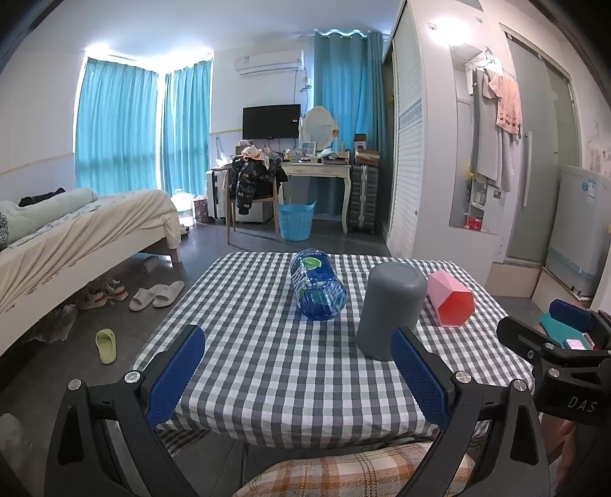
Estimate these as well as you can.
Can you see a checked tablecloth? Write 1 for yes and 0 for no. -> 1
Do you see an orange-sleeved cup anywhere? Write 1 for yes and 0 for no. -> 0
Point to the blue bottle, then give the depth in meters. -> <316, 285>, 0.29 meters
farther from camera: the point at <337, 135> than the point at <351, 335>? Write 1 for yes and 0 for no. -> 1
Of the grey cup and the point at <469, 267>, which one is farther from the camera? -> point at <469, 267>
